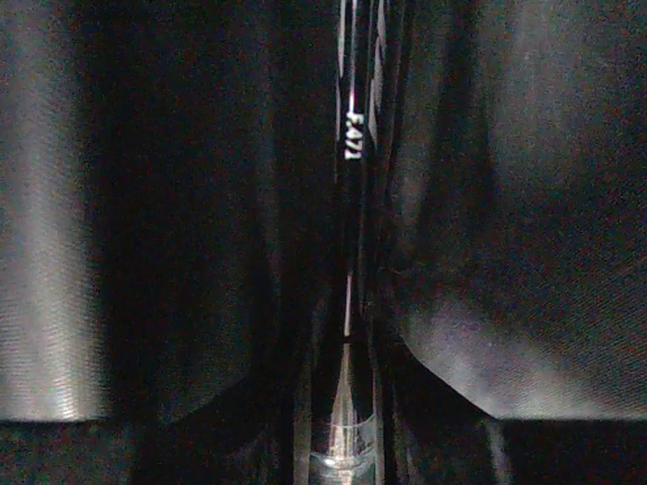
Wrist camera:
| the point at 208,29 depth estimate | 12.9 centimeters |
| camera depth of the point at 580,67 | 10.2 centimeters |
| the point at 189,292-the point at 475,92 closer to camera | The point at 475,92 |
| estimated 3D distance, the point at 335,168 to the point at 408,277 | 3.7 centimeters |
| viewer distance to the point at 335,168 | 12.9 centimeters |
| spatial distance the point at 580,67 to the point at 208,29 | 8.6 centimeters |
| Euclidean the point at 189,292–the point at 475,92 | 9.3 centimeters |
